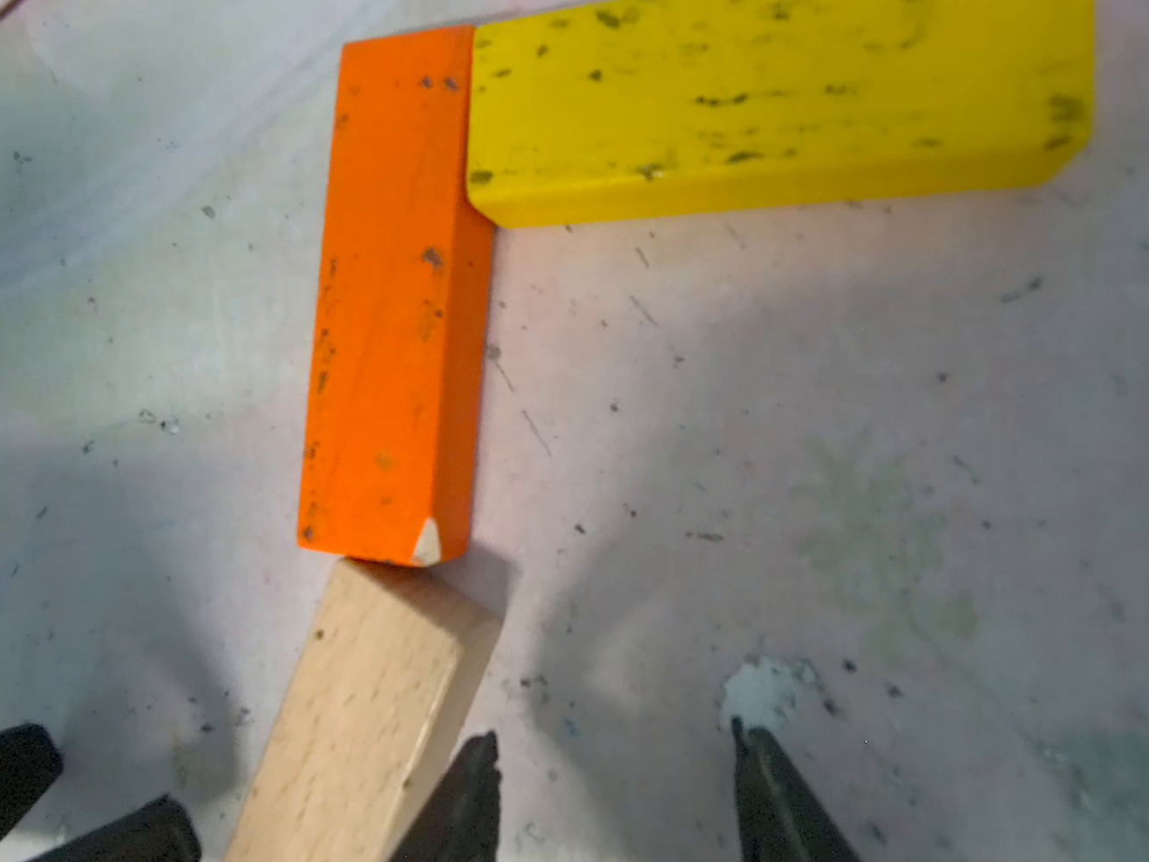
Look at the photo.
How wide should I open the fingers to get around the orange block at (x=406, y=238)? 3 centimetres
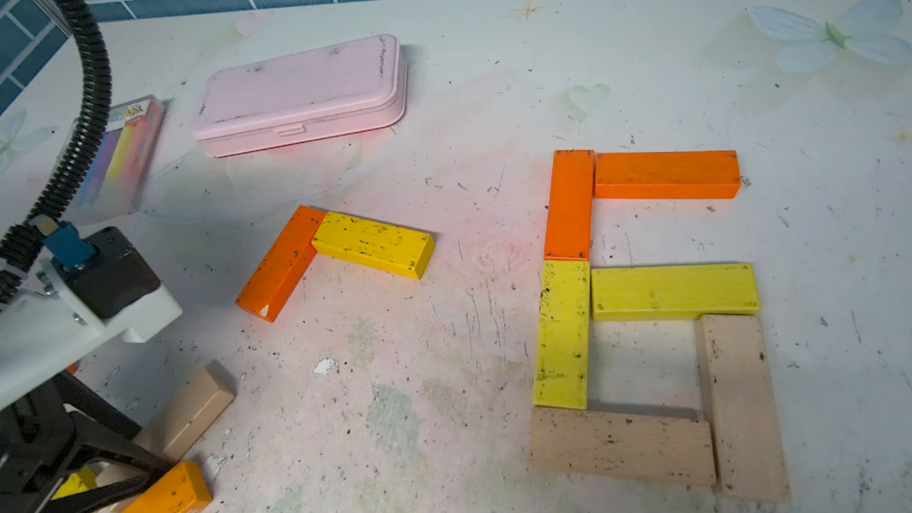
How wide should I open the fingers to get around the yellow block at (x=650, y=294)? 3 centimetres
